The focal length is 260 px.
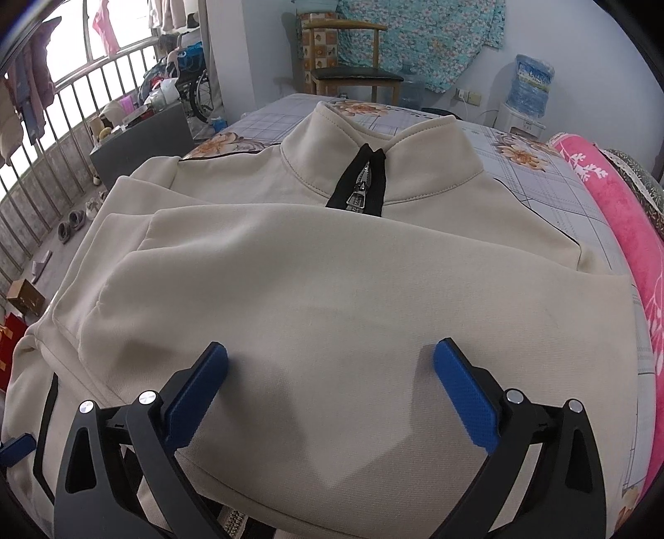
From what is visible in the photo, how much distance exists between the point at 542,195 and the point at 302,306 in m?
0.300

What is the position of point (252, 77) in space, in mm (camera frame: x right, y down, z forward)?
(-450, -1164, 1129)

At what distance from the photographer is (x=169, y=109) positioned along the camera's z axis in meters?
0.874

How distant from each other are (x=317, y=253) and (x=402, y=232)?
0.162 ft

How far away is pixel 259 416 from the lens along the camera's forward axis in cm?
9.0

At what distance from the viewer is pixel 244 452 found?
0.082 m

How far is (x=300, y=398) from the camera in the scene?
9.4cm

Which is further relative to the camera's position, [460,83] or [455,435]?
[460,83]

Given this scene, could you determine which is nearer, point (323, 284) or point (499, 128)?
point (323, 284)

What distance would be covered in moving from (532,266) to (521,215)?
0.226ft

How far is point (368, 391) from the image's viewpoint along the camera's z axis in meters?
0.094

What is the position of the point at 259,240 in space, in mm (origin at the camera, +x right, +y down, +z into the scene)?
(-40, -19, 140)

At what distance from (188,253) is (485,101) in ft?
6.247

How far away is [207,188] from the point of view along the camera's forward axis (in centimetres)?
20.5

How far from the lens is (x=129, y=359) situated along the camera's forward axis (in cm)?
10.1

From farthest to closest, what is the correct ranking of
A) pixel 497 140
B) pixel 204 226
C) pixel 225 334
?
1. pixel 497 140
2. pixel 204 226
3. pixel 225 334

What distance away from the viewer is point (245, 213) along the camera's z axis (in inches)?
6.05
